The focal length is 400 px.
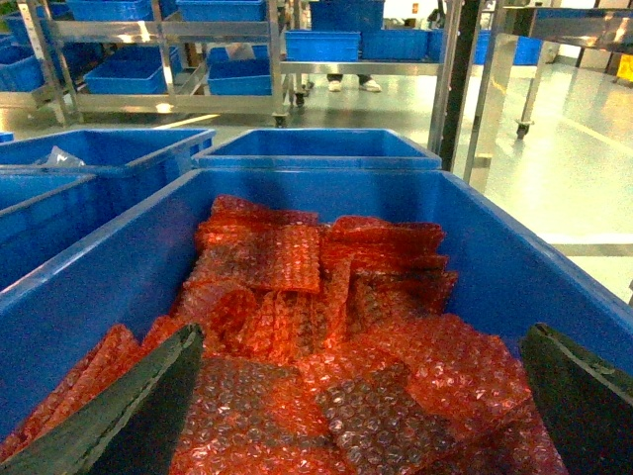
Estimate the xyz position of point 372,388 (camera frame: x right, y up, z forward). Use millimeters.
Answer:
(32, -92, 256)

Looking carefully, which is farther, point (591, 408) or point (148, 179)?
point (148, 179)

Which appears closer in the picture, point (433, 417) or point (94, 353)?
point (433, 417)

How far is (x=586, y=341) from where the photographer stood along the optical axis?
22.2 centimetres

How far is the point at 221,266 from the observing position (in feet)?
1.395

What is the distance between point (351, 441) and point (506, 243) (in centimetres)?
20.6

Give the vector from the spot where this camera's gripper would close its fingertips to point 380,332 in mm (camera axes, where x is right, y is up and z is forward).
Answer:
(35, -43, 202)

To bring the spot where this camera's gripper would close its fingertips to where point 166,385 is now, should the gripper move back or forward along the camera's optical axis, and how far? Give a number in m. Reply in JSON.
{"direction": "back", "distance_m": 0.021}

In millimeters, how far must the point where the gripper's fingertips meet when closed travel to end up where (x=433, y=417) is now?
163

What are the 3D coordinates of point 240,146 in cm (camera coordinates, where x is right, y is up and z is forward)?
(-16.2, 19.6, 78.7)

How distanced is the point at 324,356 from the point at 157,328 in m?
0.123

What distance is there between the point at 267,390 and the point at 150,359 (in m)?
0.188

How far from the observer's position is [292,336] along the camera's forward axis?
331 mm

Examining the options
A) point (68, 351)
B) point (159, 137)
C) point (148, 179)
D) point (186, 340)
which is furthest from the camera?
point (159, 137)

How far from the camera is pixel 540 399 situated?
9.3 centimetres

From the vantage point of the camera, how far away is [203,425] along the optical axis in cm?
21.9

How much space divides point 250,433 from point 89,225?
417mm

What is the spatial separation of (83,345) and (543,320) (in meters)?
0.312

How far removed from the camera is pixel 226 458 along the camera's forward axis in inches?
8.01

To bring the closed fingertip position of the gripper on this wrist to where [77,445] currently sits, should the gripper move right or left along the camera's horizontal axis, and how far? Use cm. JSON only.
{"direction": "left", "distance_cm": 4.7}

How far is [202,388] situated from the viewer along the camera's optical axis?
24.3 cm

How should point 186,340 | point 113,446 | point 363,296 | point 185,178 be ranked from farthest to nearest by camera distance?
1. point 185,178
2. point 363,296
3. point 186,340
4. point 113,446

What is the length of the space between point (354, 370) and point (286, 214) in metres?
0.286

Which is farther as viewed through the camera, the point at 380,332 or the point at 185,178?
the point at 185,178

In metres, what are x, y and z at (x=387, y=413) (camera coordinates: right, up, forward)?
(0.039, -0.100, 0.236)

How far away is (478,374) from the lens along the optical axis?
251 mm

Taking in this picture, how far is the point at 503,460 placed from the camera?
0.220m
